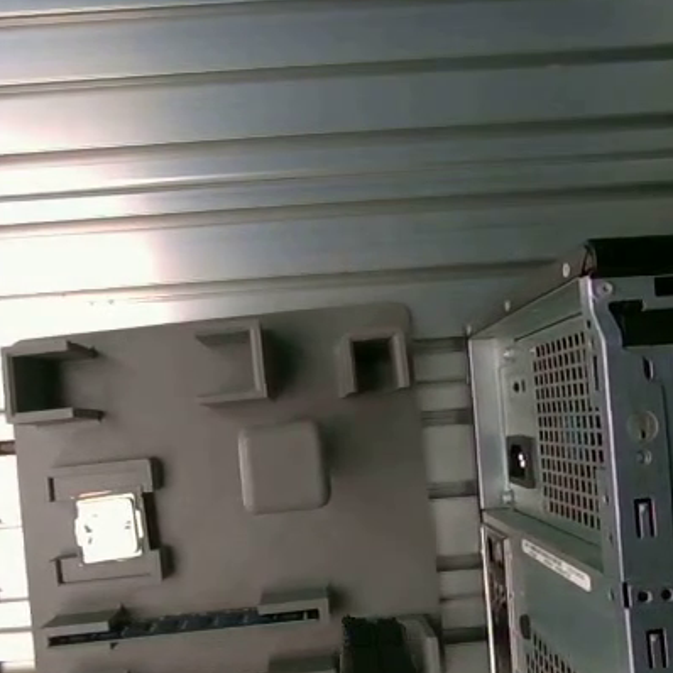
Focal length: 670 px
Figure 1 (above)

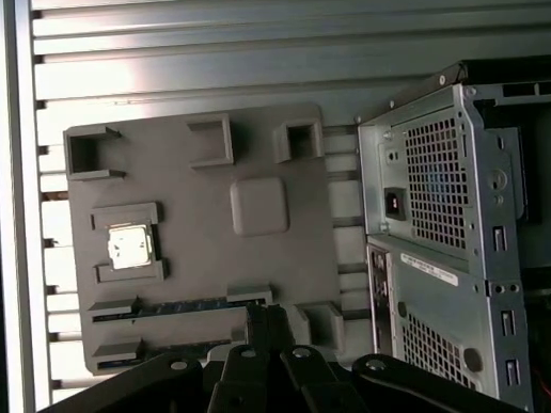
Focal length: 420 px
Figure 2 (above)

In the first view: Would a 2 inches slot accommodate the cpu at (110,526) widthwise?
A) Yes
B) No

A)

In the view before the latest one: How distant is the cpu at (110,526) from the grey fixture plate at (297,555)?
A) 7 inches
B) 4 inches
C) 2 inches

B)

